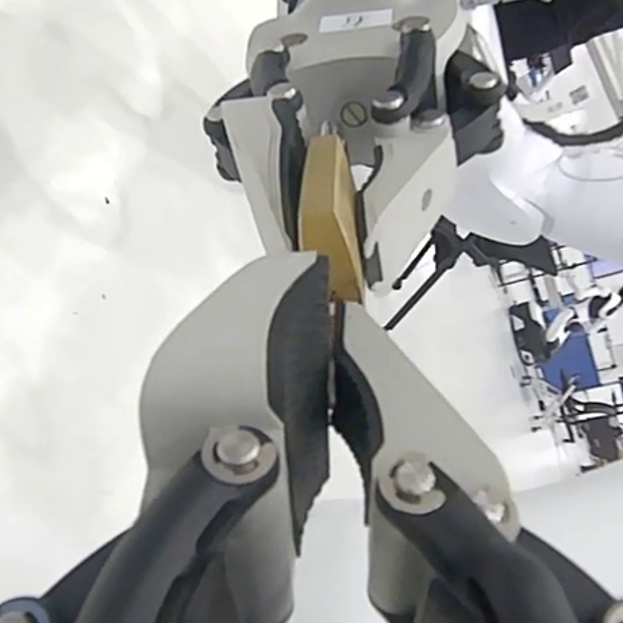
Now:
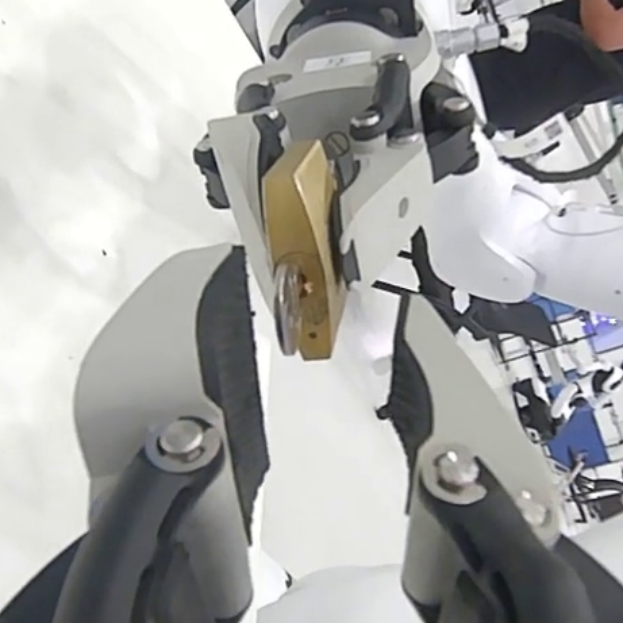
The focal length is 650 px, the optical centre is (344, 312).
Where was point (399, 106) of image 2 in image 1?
[423, 84]
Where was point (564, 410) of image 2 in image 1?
[559, 334]
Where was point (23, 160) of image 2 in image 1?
[21, 104]
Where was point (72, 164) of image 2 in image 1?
[71, 106]
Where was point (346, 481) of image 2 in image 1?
hidden
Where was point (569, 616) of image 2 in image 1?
on the gripper
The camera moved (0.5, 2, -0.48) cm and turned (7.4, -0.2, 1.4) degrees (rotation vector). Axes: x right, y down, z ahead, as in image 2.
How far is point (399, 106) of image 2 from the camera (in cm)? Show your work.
Same point in image 1: (423, 84)
Lens distortion: small
Without the rotation = (423, 84) rotated by (-7.4, 0.2, -1.4) degrees = (418, 173)
Disparity in y = 173 - 106 = 67 px
Pixels from centre = 173 - 312 = -139 px
Depth = (focal length * move down - pixels from centre * move ahead) / disparity = (650 * 2 - (-139) * (-0.48)) / 67 = (1300 - 66.72) / 67 = 1233.28 / 67 = 18.4 cm
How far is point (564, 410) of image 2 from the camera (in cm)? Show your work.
Same point in image 1: (559, 334)
Lens distortion: small
Without the rotation = (559, 334) rotated by (-7.4, 0.2, -1.4) degrees = (566, 414)
Disparity in y = 414 - 410 = 4 px, too small to triangulate
Estimated depth ~ 554.6 cm
